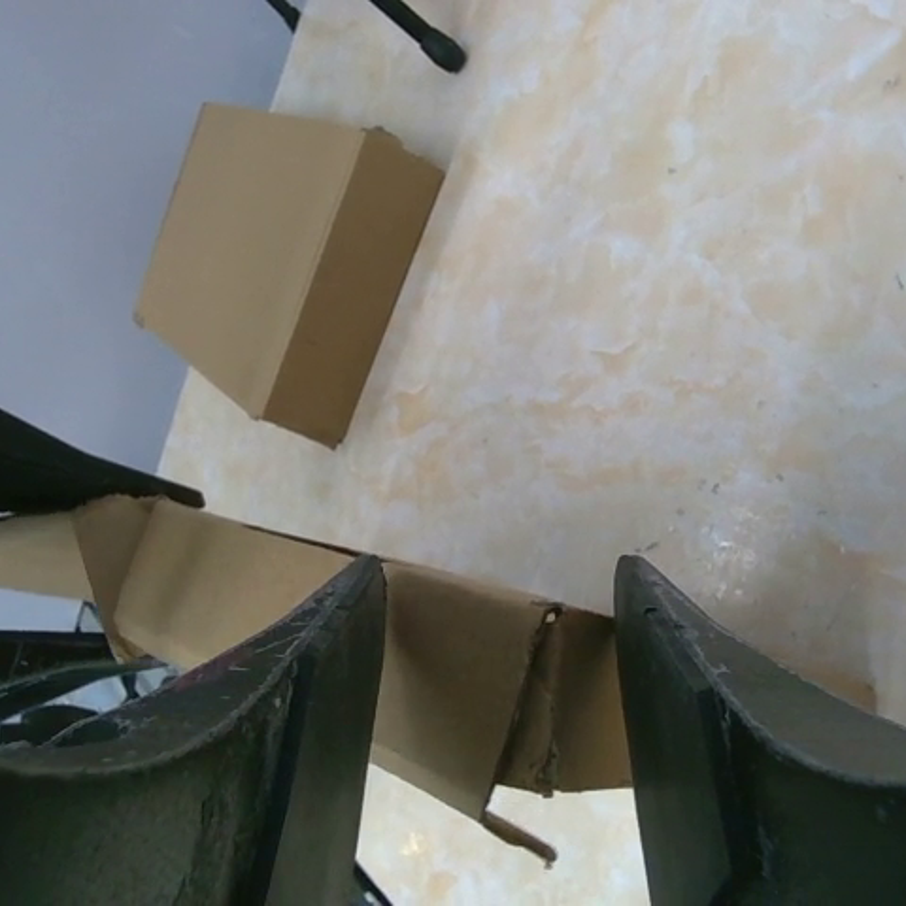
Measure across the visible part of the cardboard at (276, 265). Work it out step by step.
Physical span ≈ 17.9 cm
Edges: (228, 395), (330, 123)
Span in pixels = √((330 - 228)² + (395 - 123)²) = 290 px
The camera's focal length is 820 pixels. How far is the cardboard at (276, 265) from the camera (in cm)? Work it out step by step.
Depth = focal length × physical span / span in pixels = 820 × 17.9 / 290 = 50.6 cm
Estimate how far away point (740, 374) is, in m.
0.341
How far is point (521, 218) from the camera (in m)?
0.452
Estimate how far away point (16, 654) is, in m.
0.191
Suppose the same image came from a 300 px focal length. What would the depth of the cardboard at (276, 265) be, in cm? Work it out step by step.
Depth = focal length × physical span / span in pixels = 300 × 17.9 / 290 = 18.5 cm
